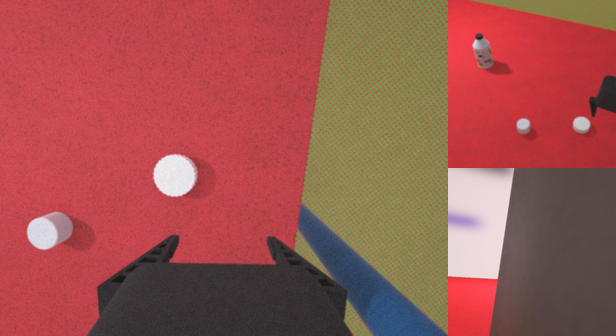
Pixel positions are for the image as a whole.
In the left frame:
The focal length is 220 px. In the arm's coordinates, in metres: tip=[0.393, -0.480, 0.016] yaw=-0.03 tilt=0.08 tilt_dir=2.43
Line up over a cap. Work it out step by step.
Cap: pixel (175, 175)
Where the gripper would land: (228, 203)
Offset right in the picture ≈ -0.065 m
Offset up in the picture ≈ 0.038 m
Picture right, in the arm's axes = (cos(yaw), sin(yaw)) = (cos(-0.03), sin(-0.03)) = (1.000, -0.030)
Picture up, in the arm's axes = (-sin(yaw), cos(yaw)) = (0.030, 1.000)
Move = offset right × picture right + offset up × picture up = -0.065 × (1.000, -0.030) + 0.038 × (0.030, 1.000) = (-0.064, 0.040) m
Target = tip + move = (0.393, -0.480) + (-0.064, 0.040) = (0.329, -0.440) m
Length of the move = √((-0.064)² + 0.040²) = 0.075 m
Lined up before moving (within 0.02 m)? 0.075 ≥ 0.02, so no
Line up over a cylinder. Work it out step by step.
Cylinder: pixel (49, 230)
Where the gripper would land: (228, 203)
Offset right in the picture ≈ -0.222 m
Offset up in the picture ≈ -0.035 m
Picture right, in the arm's axes = (cos(yaw), sin(yaw)) = (cos(-0.03), sin(-0.03)) = (1.000, -0.030)
Picture up, in the arm's axes = (-sin(yaw), cos(yaw)) = (0.030, 1.000)
Move = offset right × picture right + offset up × picture up = -0.222 × (1.000, -0.030) + (-0.035) × (0.030, 1.000) = (-0.223, -0.028) m
Target = tip + move = (0.393, -0.480) + (-0.223, -0.028) = (0.170, -0.508) m
Length of the move = √((-0.223)² + (-0.028)²) = 0.225 m
Lined up before moving (within 0.02 m)? 0.225 ≥ 0.02, so no
